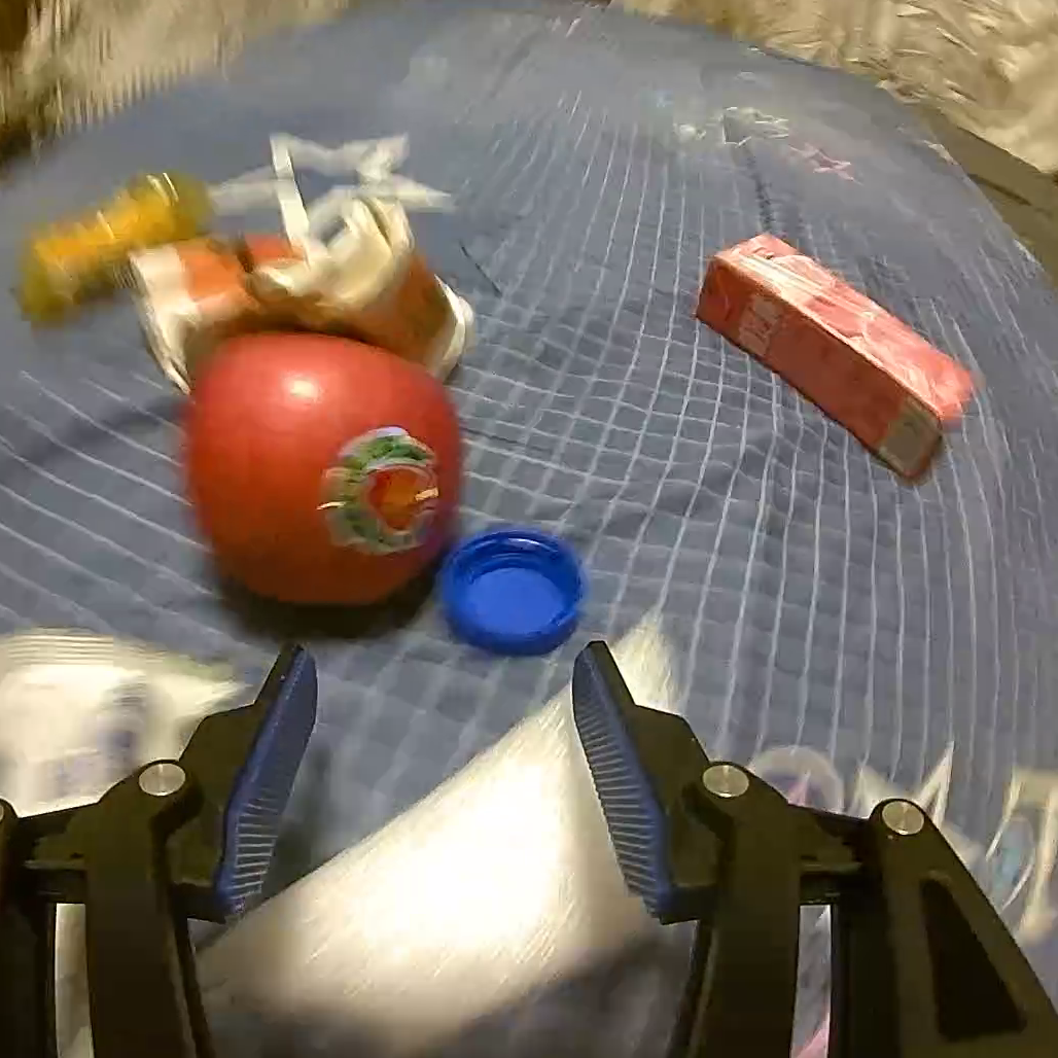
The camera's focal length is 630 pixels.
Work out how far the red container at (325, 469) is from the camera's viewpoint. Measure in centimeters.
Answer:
Depth: 15.3 cm.
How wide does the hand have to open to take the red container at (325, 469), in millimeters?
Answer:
Probably around 78 mm.
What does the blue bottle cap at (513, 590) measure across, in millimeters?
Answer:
44 mm or so.
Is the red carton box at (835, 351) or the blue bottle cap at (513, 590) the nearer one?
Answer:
That's the blue bottle cap.
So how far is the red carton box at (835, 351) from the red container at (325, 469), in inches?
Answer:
I get 8.8 in.
